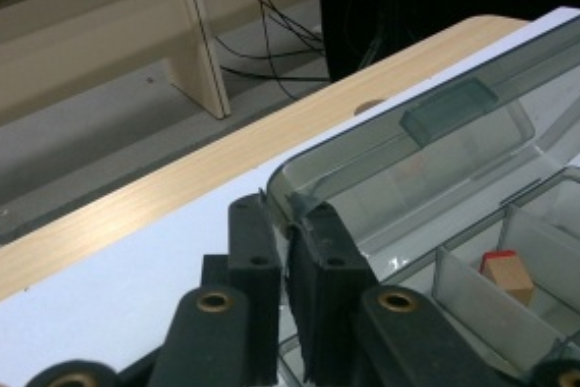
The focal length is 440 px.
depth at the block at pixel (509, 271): 20.2 centimeters
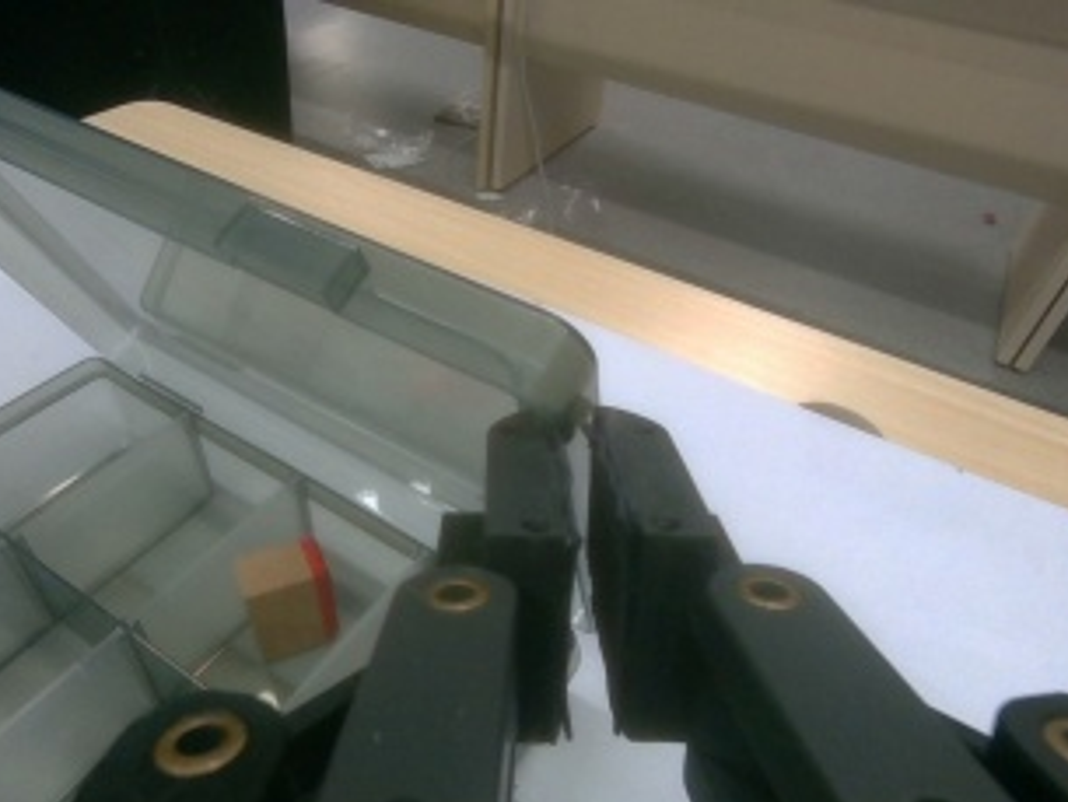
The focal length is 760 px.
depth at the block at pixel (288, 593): 21.0 centimeters
